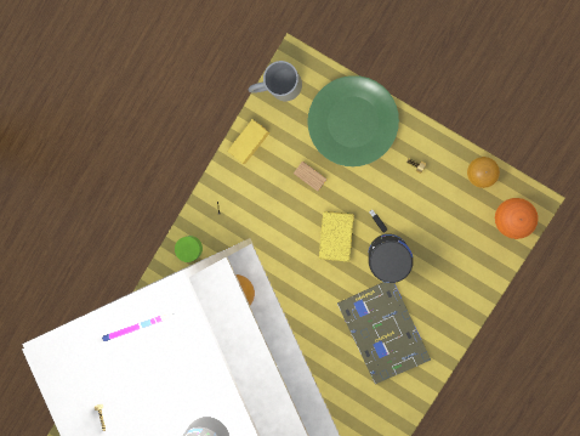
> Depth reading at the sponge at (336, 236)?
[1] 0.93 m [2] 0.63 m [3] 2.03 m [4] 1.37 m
4
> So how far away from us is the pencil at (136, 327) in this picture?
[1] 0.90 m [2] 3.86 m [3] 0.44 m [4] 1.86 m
1
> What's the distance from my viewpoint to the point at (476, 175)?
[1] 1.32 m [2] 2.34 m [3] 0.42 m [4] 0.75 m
1
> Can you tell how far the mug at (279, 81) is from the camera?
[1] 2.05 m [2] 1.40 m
2
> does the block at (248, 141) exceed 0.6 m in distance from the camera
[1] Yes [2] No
1
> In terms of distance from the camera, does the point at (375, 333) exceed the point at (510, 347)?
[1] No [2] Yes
1
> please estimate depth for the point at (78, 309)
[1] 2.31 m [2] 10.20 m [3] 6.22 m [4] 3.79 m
1
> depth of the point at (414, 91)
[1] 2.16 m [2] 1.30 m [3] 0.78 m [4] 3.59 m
1
